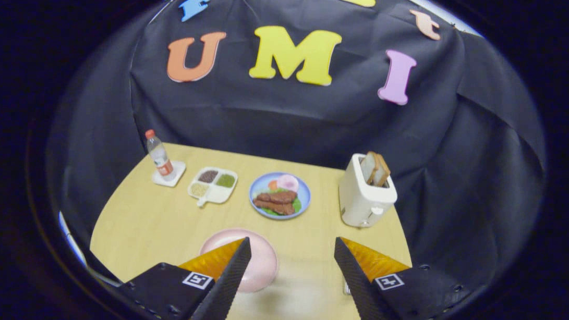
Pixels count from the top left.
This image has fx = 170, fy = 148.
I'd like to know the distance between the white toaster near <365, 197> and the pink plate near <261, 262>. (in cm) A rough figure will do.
It comes to 33 centimetres.
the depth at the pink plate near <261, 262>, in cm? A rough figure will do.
About 34 centimetres from the camera.
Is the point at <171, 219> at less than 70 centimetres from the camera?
yes
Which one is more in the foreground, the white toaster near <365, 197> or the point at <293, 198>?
Should be the white toaster near <365, 197>.
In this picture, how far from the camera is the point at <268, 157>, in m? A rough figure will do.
0.85 metres from the camera.
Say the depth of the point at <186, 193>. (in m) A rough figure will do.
That's 0.51 metres.
